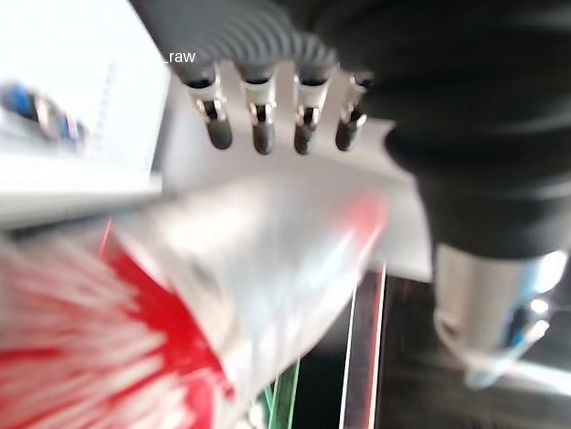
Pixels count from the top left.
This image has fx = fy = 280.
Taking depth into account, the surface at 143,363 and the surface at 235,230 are 0.08 m apart.
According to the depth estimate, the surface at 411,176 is 0.08 m from the camera.
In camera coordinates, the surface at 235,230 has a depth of 0.17 m.
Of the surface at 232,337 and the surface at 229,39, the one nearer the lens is the surface at 229,39.
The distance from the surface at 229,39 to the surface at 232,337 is 0.12 m.
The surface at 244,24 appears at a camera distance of 0.08 m.
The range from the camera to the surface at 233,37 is 0.09 m.
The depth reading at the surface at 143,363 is 0.10 m.
